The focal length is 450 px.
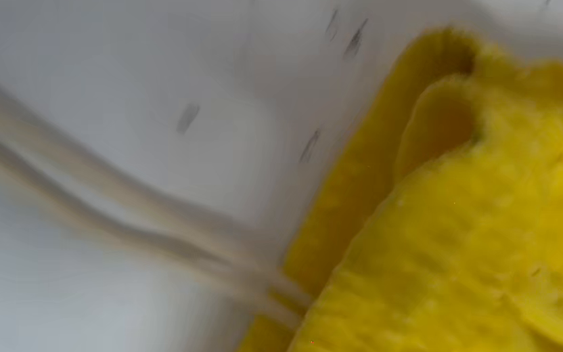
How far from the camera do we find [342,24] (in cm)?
15.6

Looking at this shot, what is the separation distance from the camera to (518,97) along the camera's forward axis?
0.13 meters

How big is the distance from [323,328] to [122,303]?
0.06 metres

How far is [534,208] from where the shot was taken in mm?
129

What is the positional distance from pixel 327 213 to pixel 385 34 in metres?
0.06

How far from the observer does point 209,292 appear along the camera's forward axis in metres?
0.14

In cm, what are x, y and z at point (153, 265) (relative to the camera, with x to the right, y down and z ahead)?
(-3.8, 2.6, 13.9)

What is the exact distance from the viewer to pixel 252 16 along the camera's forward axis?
0.15 m

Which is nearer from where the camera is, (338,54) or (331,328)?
(331,328)

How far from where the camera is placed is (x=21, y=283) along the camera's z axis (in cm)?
12.8

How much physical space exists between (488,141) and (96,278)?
0.12m

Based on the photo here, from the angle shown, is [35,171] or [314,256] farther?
[314,256]

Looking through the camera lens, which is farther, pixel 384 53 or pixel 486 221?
pixel 384 53

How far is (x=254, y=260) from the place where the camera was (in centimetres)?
14.8

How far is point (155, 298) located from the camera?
139 mm

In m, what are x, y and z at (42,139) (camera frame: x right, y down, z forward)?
(-0.063, -0.008, 0.129)

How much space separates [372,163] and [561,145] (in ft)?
0.20
